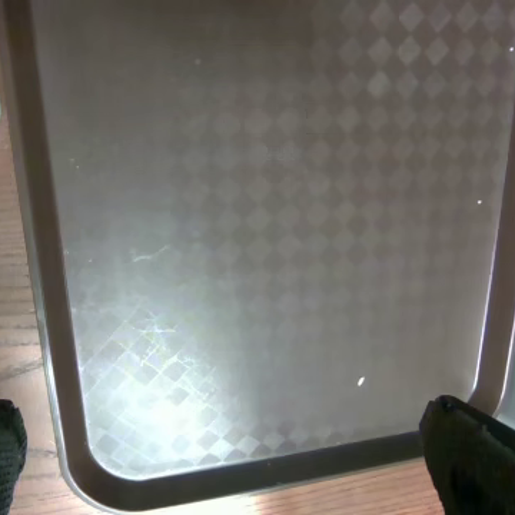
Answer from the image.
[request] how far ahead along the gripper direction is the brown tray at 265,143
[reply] roughly 0.185 m
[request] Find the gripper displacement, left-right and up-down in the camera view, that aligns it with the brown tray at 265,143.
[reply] right by 0.025 m, up by 0.016 m
